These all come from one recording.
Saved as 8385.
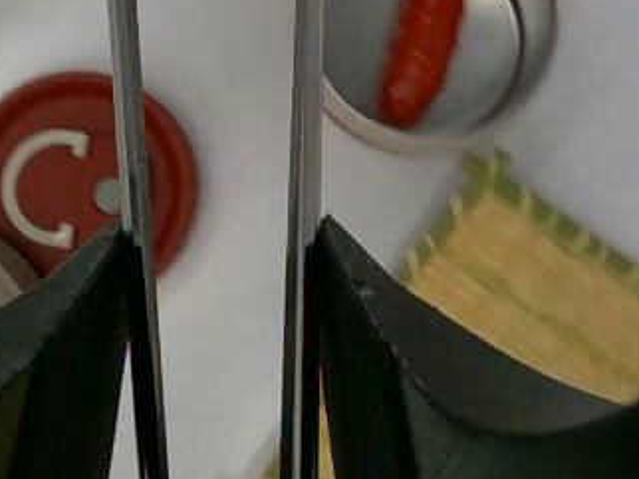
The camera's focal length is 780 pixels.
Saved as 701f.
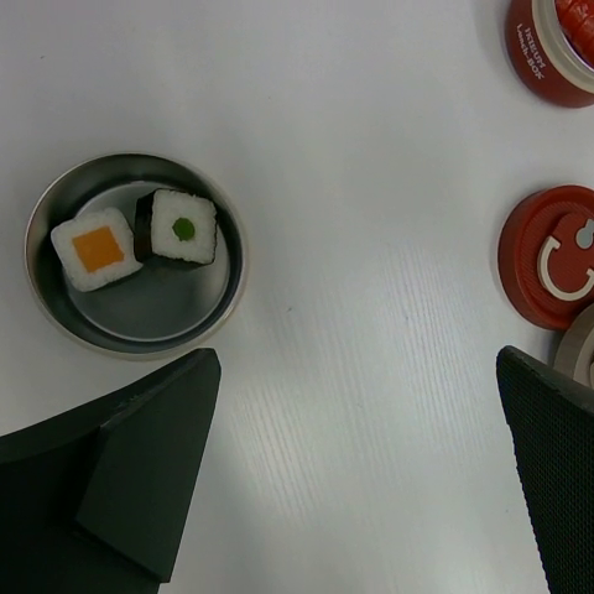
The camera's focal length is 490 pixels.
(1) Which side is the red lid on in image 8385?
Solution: left
